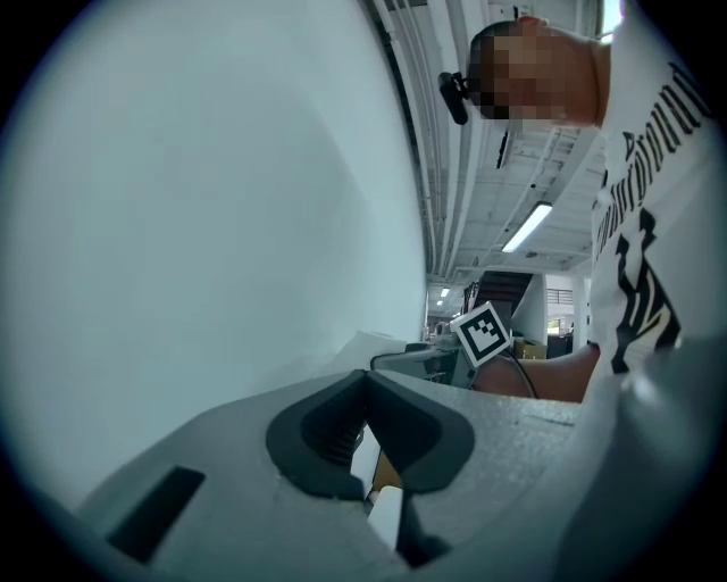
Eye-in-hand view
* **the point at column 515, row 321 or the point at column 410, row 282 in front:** the point at column 410, row 282
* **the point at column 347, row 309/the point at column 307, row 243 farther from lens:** the point at column 347, row 309
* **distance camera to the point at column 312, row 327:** 0.25m
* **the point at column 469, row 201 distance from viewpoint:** 1.47m
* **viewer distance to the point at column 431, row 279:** 4.20m
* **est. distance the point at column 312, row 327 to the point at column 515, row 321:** 5.61m
